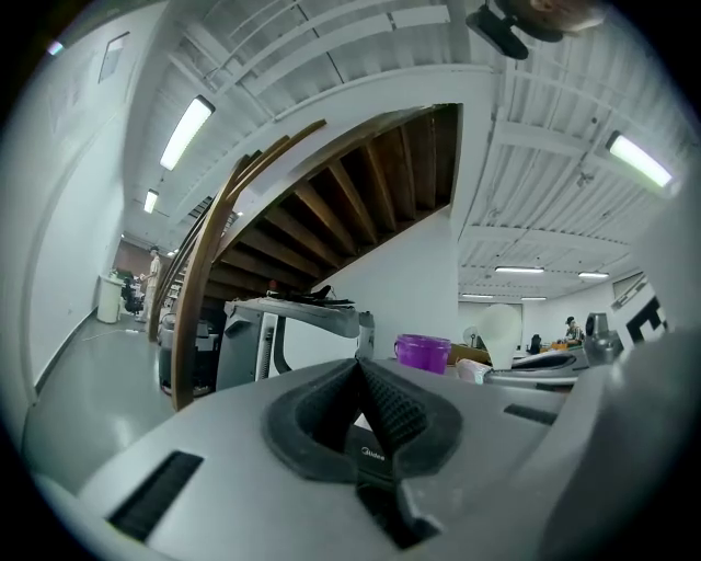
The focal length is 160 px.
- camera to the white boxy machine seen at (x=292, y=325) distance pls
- 0.625 metres.
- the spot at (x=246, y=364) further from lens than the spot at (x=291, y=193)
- Nope.
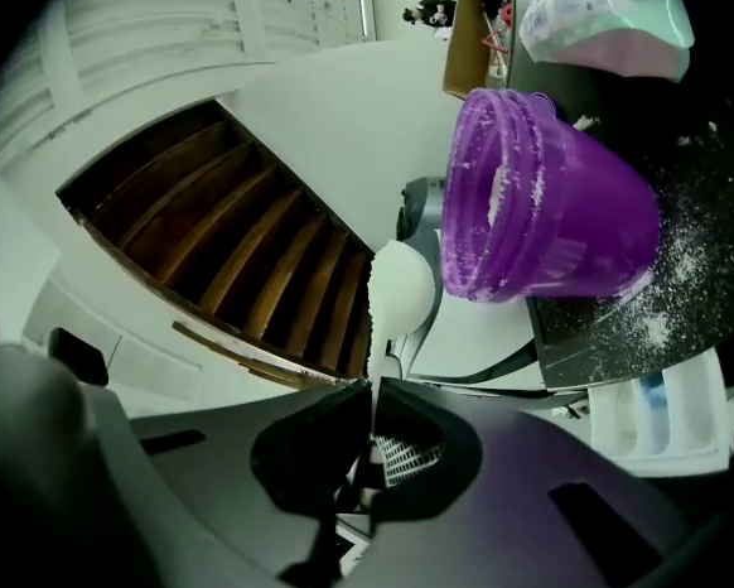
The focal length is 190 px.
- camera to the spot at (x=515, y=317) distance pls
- 0.376 metres.
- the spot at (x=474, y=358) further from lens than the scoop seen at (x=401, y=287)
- Yep.
